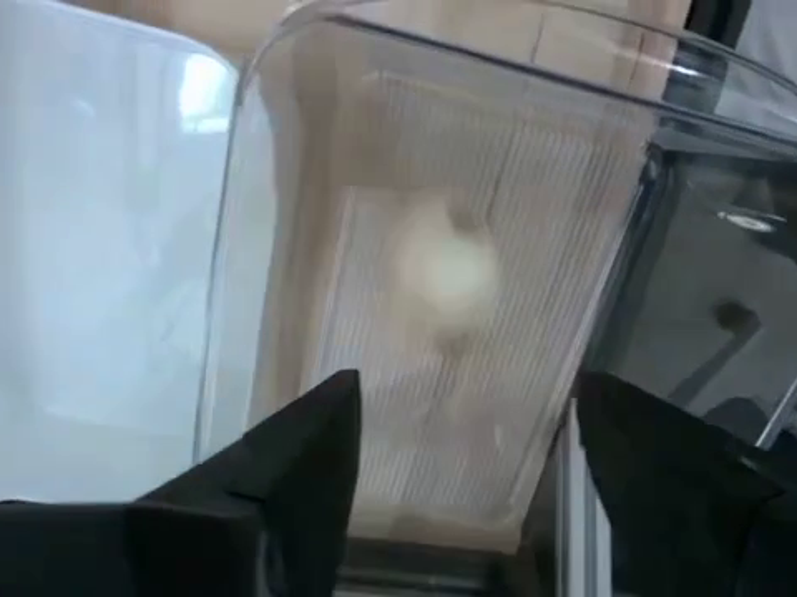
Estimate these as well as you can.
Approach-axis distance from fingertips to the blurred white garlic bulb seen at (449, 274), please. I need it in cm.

13.4 cm.

